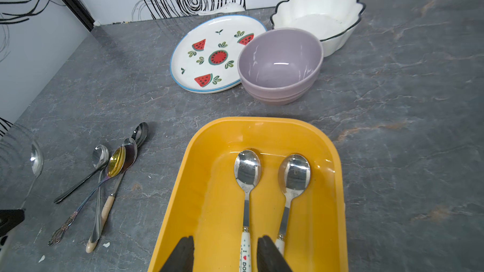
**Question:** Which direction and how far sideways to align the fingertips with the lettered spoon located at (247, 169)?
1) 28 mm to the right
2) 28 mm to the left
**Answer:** 1

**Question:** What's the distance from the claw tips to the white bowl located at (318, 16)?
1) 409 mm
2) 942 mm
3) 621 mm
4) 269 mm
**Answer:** 1

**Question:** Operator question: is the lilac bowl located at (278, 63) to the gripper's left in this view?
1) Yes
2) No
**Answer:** 2

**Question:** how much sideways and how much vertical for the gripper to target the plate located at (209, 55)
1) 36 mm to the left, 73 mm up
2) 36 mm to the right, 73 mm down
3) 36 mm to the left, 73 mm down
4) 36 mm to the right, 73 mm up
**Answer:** 1

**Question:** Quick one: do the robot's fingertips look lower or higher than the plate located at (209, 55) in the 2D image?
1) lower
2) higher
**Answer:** 1

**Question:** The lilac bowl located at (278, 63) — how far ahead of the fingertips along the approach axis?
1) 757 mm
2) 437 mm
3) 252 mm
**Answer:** 3

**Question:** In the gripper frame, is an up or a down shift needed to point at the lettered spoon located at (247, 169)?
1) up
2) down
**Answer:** 2

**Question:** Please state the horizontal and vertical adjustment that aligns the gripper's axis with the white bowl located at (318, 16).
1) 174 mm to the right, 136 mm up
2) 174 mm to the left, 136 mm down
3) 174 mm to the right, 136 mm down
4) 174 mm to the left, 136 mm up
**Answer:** 1

